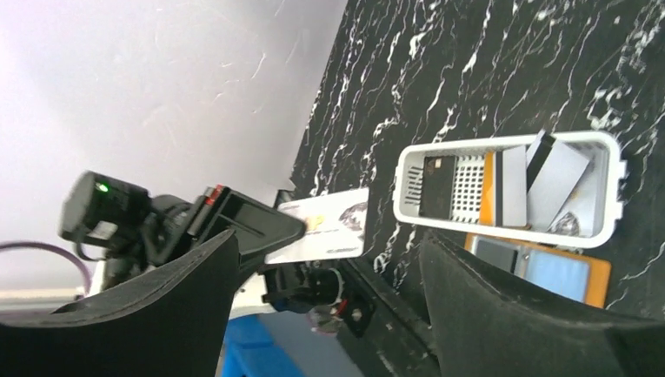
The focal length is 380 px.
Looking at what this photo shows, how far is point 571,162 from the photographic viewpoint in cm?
35.7

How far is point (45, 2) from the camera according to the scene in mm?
579

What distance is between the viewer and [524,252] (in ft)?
1.345

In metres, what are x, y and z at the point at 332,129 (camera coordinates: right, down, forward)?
(0.000, -0.122, 0.776)

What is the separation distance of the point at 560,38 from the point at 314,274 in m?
0.483

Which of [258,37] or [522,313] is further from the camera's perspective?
[258,37]

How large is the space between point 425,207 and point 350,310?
0.787 ft

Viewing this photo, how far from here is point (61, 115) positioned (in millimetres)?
651

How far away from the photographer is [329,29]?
0.809m

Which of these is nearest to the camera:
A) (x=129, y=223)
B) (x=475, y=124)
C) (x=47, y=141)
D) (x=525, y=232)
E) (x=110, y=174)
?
(x=129, y=223)

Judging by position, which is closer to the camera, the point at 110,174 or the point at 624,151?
the point at 624,151

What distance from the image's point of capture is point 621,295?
342 millimetres

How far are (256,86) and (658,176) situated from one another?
2.206ft

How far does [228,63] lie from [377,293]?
1.704ft

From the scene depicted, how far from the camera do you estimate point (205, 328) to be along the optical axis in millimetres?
105

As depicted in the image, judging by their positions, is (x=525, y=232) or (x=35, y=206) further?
(x=35, y=206)

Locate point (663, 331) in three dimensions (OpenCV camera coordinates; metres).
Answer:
(0.037, 0.016, 0.041)

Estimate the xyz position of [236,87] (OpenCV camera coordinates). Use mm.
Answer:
(-197, -206, 770)

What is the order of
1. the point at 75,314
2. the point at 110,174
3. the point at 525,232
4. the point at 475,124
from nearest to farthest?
the point at 75,314, the point at 525,232, the point at 475,124, the point at 110,174

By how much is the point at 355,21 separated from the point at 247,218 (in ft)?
1.908

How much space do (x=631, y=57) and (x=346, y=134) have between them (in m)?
0.460

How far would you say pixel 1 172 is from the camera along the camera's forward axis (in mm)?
646

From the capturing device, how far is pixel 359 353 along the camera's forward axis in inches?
24.59
